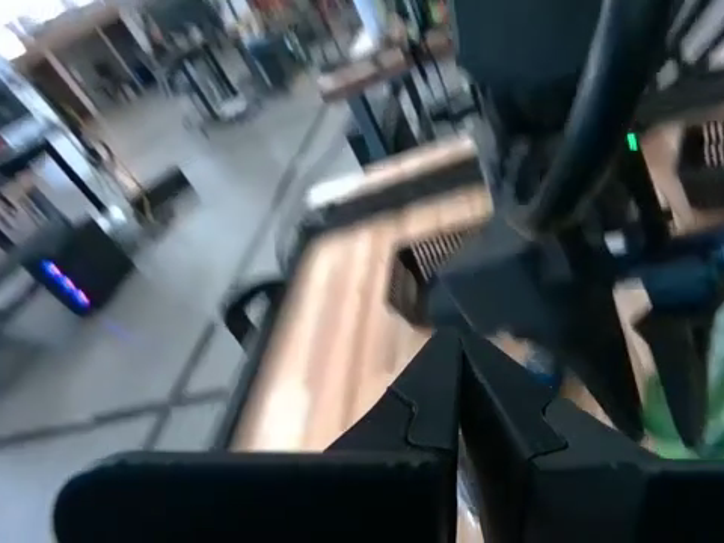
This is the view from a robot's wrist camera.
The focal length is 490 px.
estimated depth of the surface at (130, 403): 2381 millimeters
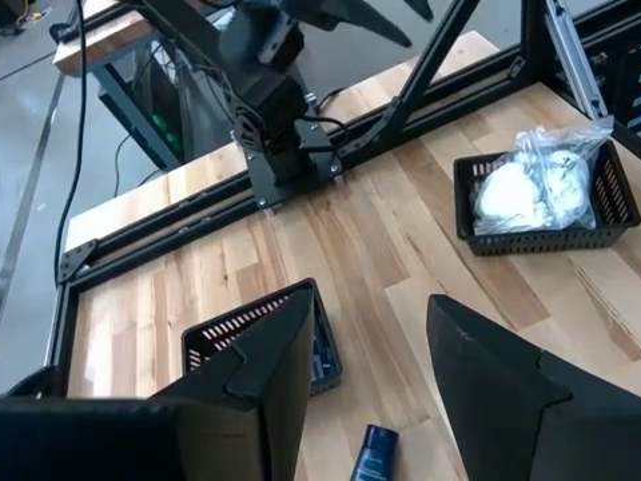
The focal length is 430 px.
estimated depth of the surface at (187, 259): 610 millimeters
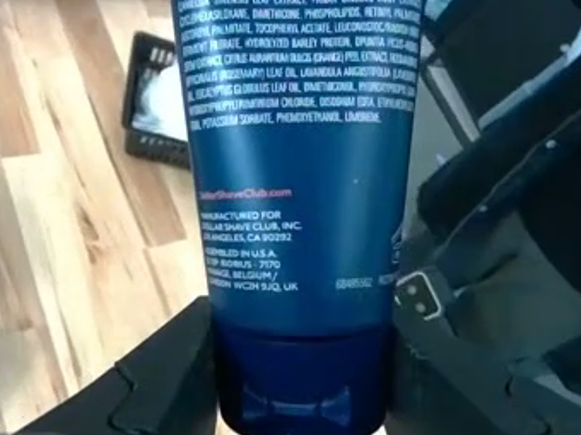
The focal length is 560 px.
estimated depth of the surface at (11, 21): 501 millimeters
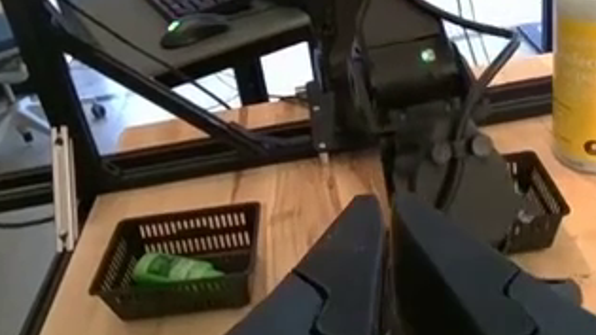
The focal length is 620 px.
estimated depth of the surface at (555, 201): 590 millimeters
